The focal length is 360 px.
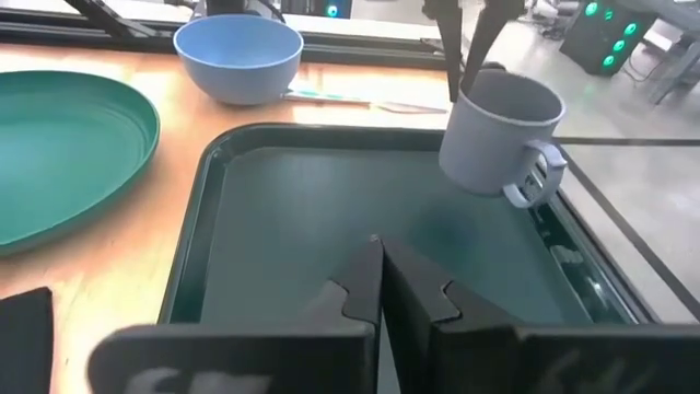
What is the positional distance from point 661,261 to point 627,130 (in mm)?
1166

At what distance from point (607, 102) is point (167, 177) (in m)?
3.18

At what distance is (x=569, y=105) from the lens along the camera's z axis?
2.51 meters

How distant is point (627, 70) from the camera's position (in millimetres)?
3021

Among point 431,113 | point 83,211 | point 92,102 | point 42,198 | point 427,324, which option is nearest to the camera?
point 427,324

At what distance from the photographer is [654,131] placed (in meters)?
2.40

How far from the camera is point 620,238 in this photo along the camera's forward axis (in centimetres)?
166.8

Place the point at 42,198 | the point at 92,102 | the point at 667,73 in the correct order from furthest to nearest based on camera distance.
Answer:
1. the point at 667,73
2. the point at 92,102
3. the point at 42,198

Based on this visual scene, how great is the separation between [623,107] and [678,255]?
1437mm

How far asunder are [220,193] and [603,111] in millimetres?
2986

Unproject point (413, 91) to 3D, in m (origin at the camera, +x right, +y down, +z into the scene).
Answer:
(0.097, -0.159, 0.530)

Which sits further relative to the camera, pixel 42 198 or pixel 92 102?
pixel 92 102

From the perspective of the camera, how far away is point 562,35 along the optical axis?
336.0 centimetres

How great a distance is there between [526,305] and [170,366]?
316mm

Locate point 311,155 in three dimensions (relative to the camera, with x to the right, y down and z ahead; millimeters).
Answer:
(-42, -47, 395)

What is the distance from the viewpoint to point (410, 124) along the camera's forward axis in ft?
1.53

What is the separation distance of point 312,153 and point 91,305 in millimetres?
239

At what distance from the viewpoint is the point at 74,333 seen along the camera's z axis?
23.6cm

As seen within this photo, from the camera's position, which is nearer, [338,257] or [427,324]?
[427,324]

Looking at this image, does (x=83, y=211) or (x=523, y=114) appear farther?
(x=523, y=114)

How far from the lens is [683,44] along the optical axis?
8.885ft

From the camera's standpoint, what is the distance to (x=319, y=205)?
13.60 inches

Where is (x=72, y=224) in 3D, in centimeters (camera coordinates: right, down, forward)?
(-20.9, 2.0, 26.6)
